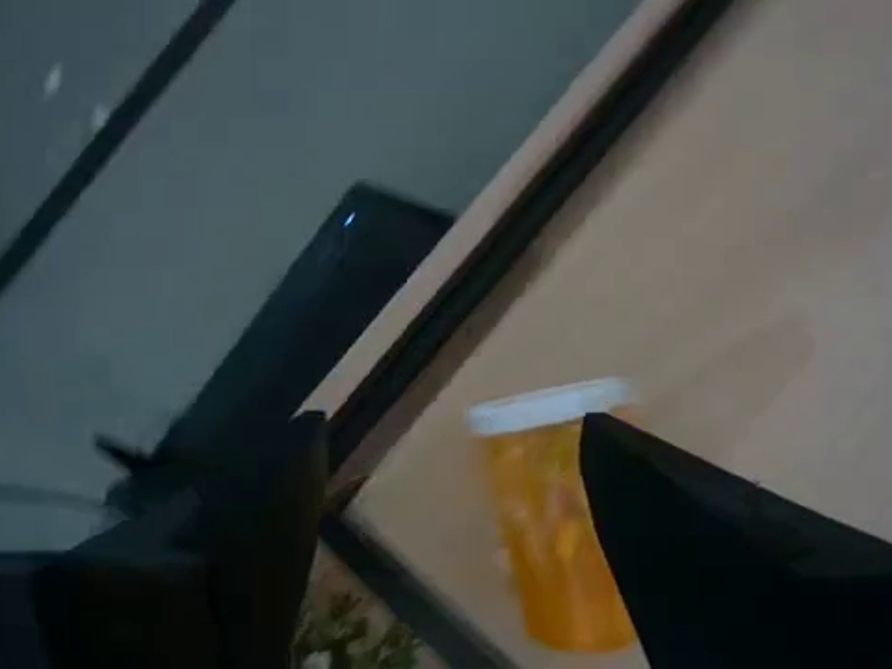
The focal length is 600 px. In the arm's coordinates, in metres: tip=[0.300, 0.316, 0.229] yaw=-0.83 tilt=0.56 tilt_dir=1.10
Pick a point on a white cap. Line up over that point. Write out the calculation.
White cap: pixel (558, 406)
Going straight down, the gripper lands at: (499, 444)
Offset right in the picture ≈ 0.018 m
Offset up in the picture ≈ 0.011 m
Picture right, in the arm's axes = (cos(yaw), sin(yaw)) = (cos(-0.83), sin(-0.83)) = (0.675, -0.738)
Picture up, in the arm's axes = (-sin(yaw), cos(yaw)) = (0.738, 0.675)
Move = offset right × picture right + offset up × picture up = 0.018 × (0.675, -0.738) + 0.011 × (0.738, 0.675) = (0.020, -0.006) m
New position = tip + move = (0.300, 0.316) + (0.020, -0.006) = (0.320, 0.310) m
Distance to move = √(0.020² + (-0.006)²) = 0.021 m
Lined up to begin with (within 0.02 m)? 0.021 ≥ 0.02, so no
